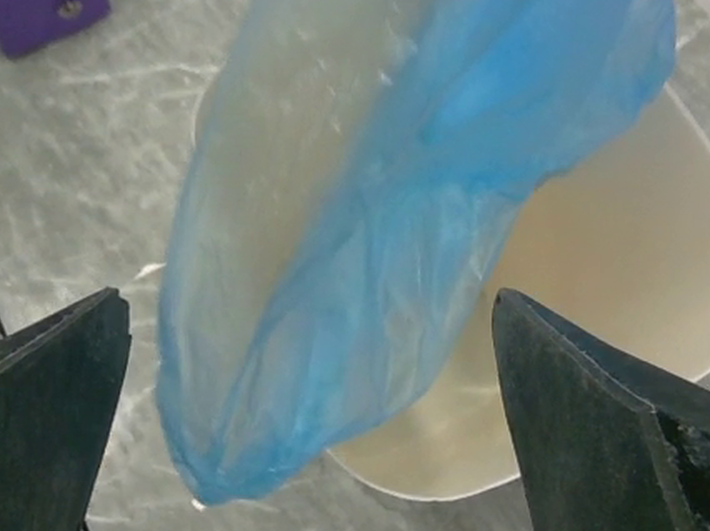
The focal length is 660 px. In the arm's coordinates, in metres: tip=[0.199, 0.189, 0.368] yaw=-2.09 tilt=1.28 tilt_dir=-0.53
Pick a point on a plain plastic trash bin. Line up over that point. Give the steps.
Plain plastic trash bin: pixel (662, 237)
Going straight down, the gripper lands at: (302, 443)
Offset right in the picture ≈ 0.166 m
Offset up in the picture ≈ 0.076 m
Picture right, in the arm's axes = (cos(yaw), sin(yaw)) = (cos(-2.09), sin(-2.09)) = (-0.496, -0.868)
Picture up, in the arm's axes = (-sin(yaw), cos(yaw)) = (0.868, -0.496)
Move = offset right × picture right + offset up × picture up = 0.166 × (-0.496, -0.868) + 0.076 × (0.868, -0.496) = (-0.016, -0.182) m
Goal = tip + move = (0.199, 0.189) + (-0.016, -0.182) = (0.183, 0.007) m
Distance to move = √((-0.016)² + (-0.182)²) = 0.183 m
Lined up to begin with (within 0.02 m)? 0.183 ≥ 0.02, so no
